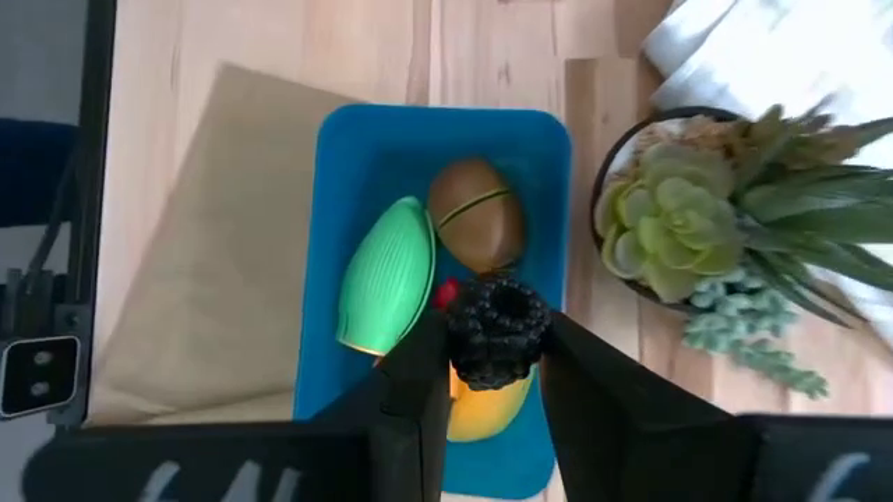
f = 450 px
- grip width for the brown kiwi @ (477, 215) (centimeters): 4.6
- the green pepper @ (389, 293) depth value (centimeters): 24.3
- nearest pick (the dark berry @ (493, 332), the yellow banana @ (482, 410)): dark berry
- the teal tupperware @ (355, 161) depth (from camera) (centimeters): 25.6
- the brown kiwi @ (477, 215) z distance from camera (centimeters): 23.6
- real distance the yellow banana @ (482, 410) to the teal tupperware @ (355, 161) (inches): 6.0
